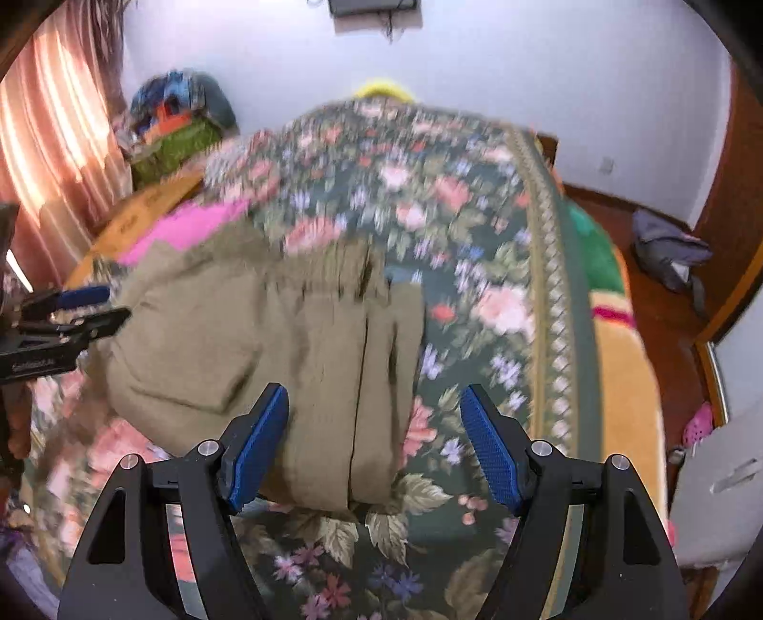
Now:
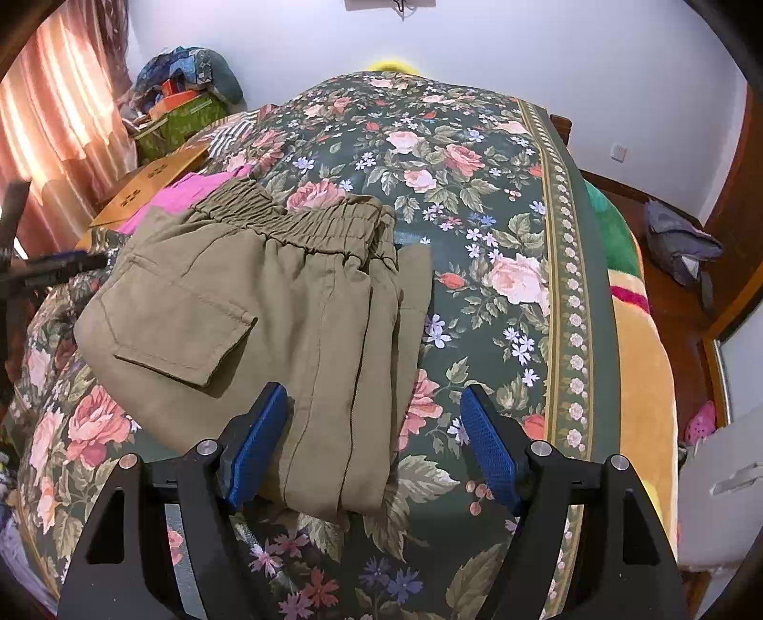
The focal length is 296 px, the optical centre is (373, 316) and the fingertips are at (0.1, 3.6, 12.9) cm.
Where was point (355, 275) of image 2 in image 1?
[351, 310]
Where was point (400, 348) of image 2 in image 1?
[397, 376]
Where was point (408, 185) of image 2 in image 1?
[399, 224]
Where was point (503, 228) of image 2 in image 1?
[490, 259]
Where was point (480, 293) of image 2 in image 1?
[468, 326]
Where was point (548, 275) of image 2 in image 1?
[533, 303]
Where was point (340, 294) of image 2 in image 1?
[338, 326]
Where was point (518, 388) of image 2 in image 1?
[505, 411]
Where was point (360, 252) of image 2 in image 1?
[353, 291]
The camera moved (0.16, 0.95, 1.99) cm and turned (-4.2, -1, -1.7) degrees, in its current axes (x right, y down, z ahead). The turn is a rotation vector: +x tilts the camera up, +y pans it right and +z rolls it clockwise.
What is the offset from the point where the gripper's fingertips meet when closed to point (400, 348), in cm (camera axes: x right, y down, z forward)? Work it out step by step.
Match in image 1: (397, 376)
Lens distortion: small
Corrected for the turn = (397, 376) rotated by (4.2, 1, 1.7) degrees = (400, 355)
Disparity in y = 355 - 348 = 7 px, too small to triangulate
Estimated depth ≈ 15.1 cm
Right of the camera = (x - centre x) * depth / focal length = (400 - 373) * 15.1 / 296 = 1.4 cm
Down from the camera = (y - centre y) * depth / focal length = (348 - 316) * 15.1 / 296 = 1.6 cm
From the fingertips = (right, down, depth) - fingertips = (1.4, 1.6, 15.1) - (0.1, 3.6, 12.9) = (1.3, -2.0, 2.2) cm
Between the fingers? no
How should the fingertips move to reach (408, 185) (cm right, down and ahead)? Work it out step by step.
Match in image 1: (399, 224)
Lens distortion: too large to triangulate
Estimated depth ≈ 26.8 cm
Right of the camera ≈ 3.5 cm
Down from the camera ≈ -12.8 cm
From the fingertips = (right, down, depth) - fingertips = (3.5, -12.8, 26.8) - (0.1, 3.6, 12.9) = (3.4, -16.4, 13.9) cm
Between the fingers? no
